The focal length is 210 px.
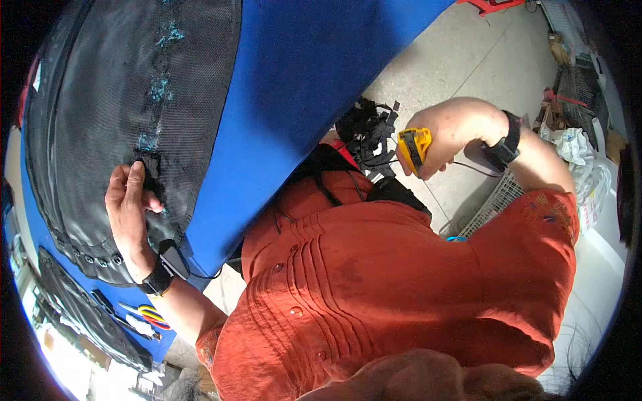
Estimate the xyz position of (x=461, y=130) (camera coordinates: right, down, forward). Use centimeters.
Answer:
(15.8, -7.2, 18.0)

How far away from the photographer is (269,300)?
0.189 m

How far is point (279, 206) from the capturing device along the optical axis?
0.335 meters

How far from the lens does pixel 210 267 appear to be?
31.3 centimetres

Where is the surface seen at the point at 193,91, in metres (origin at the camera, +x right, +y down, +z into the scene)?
(-0.152, -0.126, 0.192)

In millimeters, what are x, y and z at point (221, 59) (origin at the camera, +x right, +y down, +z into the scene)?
(-116, -162, 183)

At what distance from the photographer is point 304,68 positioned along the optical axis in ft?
0.706

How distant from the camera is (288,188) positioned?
0.349 meters

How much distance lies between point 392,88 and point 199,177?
100.2 centimetres

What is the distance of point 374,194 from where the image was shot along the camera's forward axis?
0.371 metres

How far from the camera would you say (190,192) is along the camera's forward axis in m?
0.241

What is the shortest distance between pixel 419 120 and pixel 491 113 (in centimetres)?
9.4

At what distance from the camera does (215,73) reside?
18.9 cm

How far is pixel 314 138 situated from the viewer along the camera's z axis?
26.0 centimetres

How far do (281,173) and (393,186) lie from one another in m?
0.247
